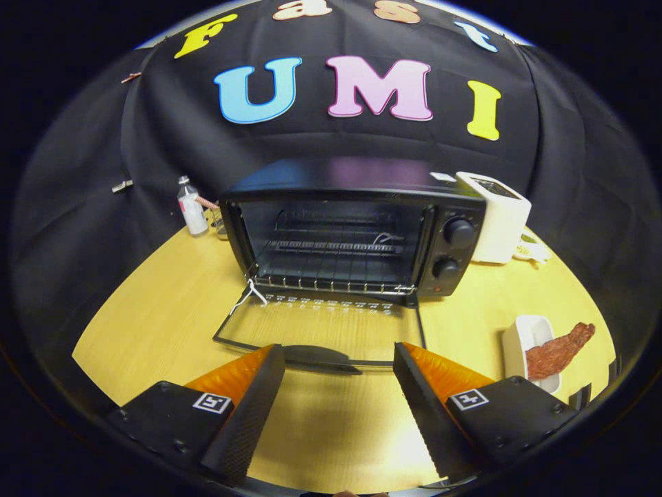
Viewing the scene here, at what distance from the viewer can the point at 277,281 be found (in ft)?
1.089

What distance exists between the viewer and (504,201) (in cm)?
31.3

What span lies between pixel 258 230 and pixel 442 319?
32.2 cm

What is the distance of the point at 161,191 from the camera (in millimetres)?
676

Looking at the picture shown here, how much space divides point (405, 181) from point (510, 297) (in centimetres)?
30.6

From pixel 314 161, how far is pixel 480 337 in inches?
16.72

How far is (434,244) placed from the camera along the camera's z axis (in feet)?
0.841

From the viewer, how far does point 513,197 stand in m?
0.340

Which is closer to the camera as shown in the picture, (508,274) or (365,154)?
(508,274)

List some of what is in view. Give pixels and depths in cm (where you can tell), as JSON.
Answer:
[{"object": "round table", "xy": [164, 310], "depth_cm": 33.0}, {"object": "wire rack", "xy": [329, 283]}, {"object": "black toaster oven", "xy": [352, 228], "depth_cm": 45.0}, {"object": "white toaster", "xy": [498, 217], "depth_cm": 33.2}, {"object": "small white dish", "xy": [526, 339]}, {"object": "small plastic bottle", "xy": [192, 207], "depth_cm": 49.2}]

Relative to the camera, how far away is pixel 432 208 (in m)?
0.236

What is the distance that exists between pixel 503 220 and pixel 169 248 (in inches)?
32.03

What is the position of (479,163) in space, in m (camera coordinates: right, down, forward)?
(0.565, -0.381, 0.672)

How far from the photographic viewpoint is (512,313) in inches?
10.75

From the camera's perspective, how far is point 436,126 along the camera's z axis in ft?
2.009

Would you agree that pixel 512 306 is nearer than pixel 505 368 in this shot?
No

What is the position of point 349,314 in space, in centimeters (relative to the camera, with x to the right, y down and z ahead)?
(2.7, 10.9, 31.2)

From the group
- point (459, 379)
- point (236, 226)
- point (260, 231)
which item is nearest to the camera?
point (459, 379)
